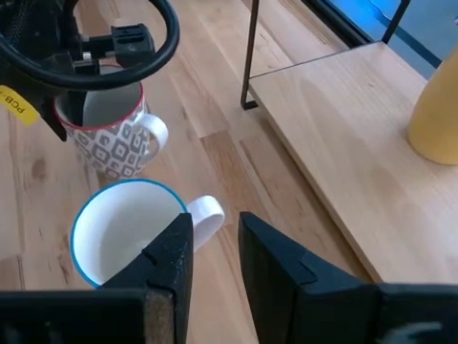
Query: An instruction says 'move ___ from the handle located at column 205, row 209 to reach the yellow-lined mug located at column 447, row 127' in the camera's view. Which word would make it wrong, left or right?
Result: left
Query: With a horizontal ruler's zero at the left edge of the photo, which has the larger reading, the grey-and-white patterned mug located at column 118, row 127 or the handle?
Result: the handle
Query: If a tool must reach the yellow-lined mug located at column 447, row 127 from the side not facing the grey-and-white patterned mug located at column 118, row 127, is that left or right, from the camera's view?
Result: right
